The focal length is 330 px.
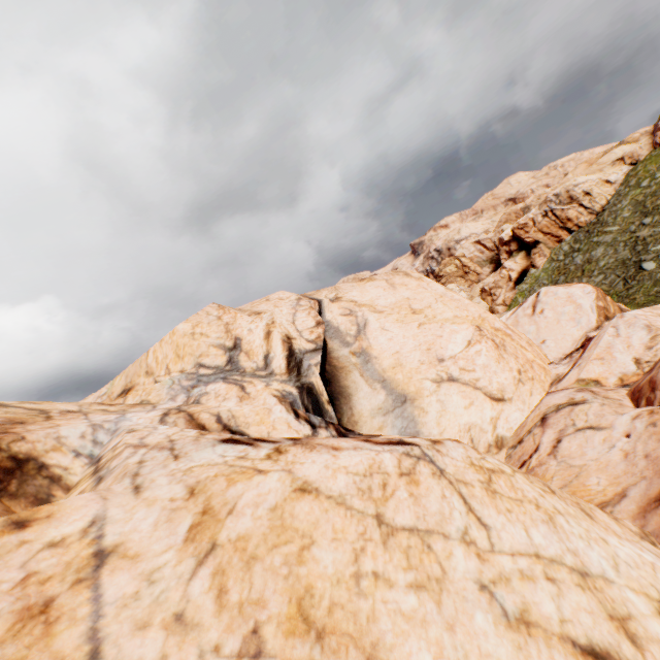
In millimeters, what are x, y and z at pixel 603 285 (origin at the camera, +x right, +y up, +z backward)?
(26731, 4380, -32219)

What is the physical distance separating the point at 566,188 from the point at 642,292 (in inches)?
850

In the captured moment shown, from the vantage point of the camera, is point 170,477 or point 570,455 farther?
point 570,455

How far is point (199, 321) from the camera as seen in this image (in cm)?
962

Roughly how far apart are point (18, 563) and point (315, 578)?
259 cm

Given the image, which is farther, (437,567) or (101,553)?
(437,567)

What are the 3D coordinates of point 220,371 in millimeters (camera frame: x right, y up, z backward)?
(-2873, -1093, -8633)

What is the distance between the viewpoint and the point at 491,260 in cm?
5456

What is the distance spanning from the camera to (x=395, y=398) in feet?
33.9

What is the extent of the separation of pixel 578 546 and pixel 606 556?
0.36m

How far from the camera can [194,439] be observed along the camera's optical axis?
5332 mm

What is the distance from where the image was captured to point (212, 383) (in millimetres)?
8227

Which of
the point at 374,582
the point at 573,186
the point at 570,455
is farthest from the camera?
the point at 573,186

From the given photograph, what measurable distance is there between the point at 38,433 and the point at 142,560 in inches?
124

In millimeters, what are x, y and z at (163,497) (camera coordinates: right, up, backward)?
(-1900, -1912, -3766)

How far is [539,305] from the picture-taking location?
1476 centimetres

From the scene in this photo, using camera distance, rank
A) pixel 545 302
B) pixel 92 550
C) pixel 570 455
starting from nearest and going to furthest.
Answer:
pixel 92 550 → pixel 570 455 → pixel 545 302

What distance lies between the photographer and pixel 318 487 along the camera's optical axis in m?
4.24

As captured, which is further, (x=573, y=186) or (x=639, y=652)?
(x=573, y=186)

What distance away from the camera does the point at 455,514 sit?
4.40 metres

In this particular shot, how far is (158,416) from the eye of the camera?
6.36 metres

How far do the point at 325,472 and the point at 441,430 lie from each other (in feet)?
20.7

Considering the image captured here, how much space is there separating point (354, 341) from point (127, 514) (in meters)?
9.05
